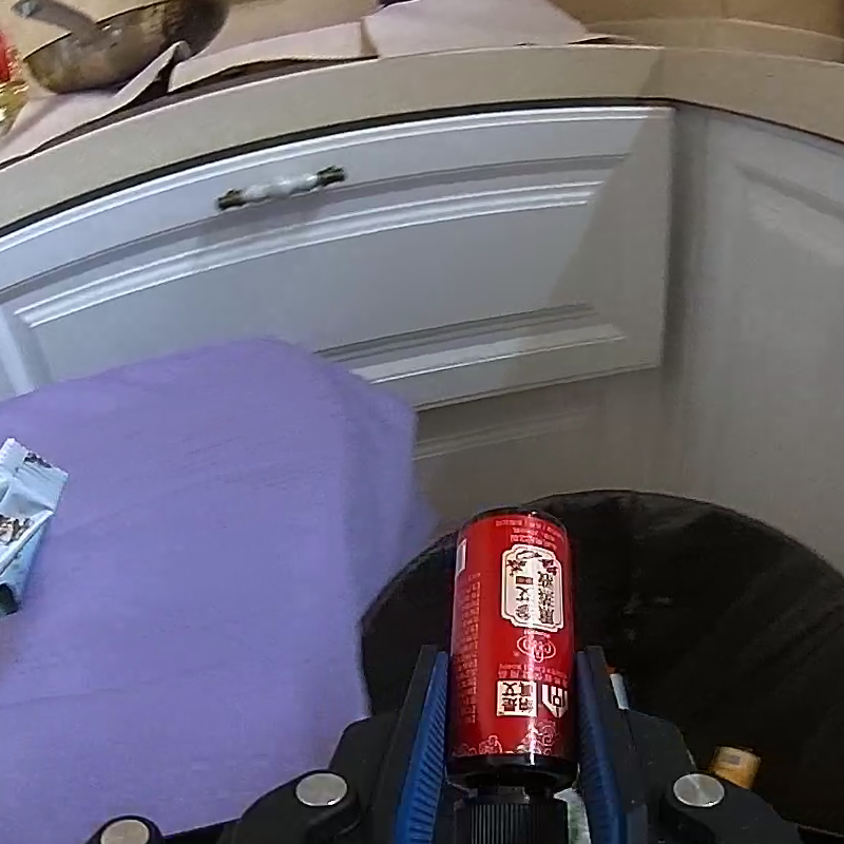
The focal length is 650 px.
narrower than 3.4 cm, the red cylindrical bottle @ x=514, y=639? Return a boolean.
true
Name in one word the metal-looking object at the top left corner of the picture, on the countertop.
Pan
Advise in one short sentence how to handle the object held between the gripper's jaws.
Grip it firmly around its sides without squeezing too hard, so it neither slips nor gets crushed.
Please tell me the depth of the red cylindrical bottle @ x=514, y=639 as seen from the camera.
It's roughly 11.3 cm from the lens.
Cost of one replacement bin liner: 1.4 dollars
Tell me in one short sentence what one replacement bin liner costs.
One replacement bin liner costs 1.4 dollars.
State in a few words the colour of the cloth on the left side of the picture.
Light purple
